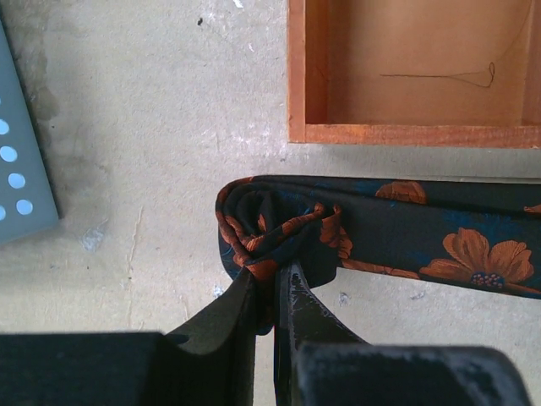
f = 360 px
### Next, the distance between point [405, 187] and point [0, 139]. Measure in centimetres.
about 20.9 centimetres

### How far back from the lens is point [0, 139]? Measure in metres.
about 0.201 metres

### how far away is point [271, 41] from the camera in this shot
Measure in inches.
about 6.7 inches

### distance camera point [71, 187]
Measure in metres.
about 0.226 metres

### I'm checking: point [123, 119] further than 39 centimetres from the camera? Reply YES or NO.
NO

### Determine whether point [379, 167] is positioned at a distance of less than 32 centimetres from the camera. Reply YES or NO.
YES

